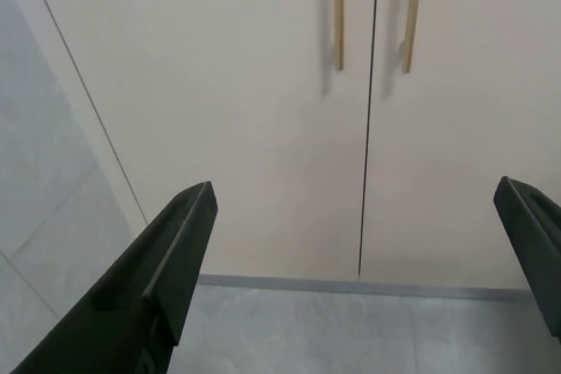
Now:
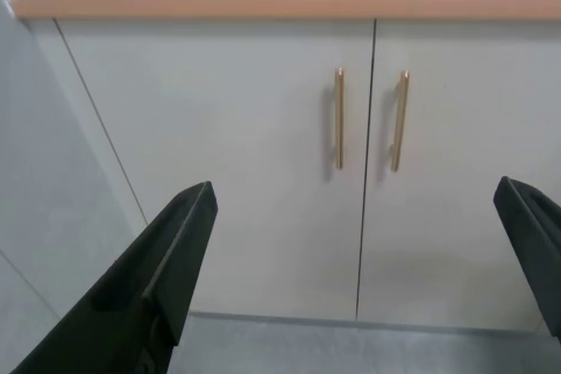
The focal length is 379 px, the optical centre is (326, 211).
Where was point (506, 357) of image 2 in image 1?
[526, 325]
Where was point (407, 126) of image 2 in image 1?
[422, 13]
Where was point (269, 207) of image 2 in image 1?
[258, 133]
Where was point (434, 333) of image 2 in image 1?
[445, 301]
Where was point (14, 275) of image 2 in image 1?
out of view
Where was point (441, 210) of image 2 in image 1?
[459, 132]
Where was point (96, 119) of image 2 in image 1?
[49, 14]
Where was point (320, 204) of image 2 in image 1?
[317, 127]
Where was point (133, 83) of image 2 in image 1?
out of view
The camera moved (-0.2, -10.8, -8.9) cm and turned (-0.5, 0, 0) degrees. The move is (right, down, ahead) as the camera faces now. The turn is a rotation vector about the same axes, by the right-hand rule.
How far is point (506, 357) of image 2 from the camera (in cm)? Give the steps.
In image 1: (526, 325)
Lens distortion: small
Corrected for the turn = (526, 325) rotated by (0.5, 0, 0) degrees = (525, 321)
Shift in y = 321 - 357 = -36 px
Pixels from centre = 321 - 211 = 110 px
Depth = (focal length * move down - pixels from centre * move ahead) / shift = (379 * (-10.8) - 110 * (-8.9)) / (-36) = (-4093.2 - (-979)) / (-36) = -3114.2 / (-36) = 86.5 cm
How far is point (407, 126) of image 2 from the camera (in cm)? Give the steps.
In image 1: (422, 13)
Lens distortion: small
Corrected for the turn = (422, 13) rotated by (0.5, 0, 0) degrees = (422, 9)
Shift in y = 9 - 126 = -117 px
Pixels from centre = 9 - 211 = -202 px
Depth = (focal length * move down - pixels from centre * move ahead) / shift = (379 * (-10.8) - (-202) * (-8.9)) / (-117) = (-4093.2 - 1797.8) / (-117) = -5891 / (-117) = 50.4 cm
